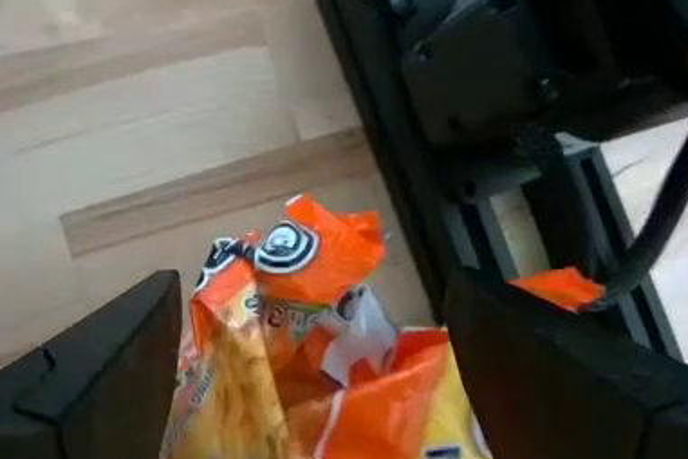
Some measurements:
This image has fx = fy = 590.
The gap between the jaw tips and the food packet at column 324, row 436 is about 0.049 meters.
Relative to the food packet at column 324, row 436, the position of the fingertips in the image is higher.
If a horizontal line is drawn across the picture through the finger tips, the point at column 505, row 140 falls above it.
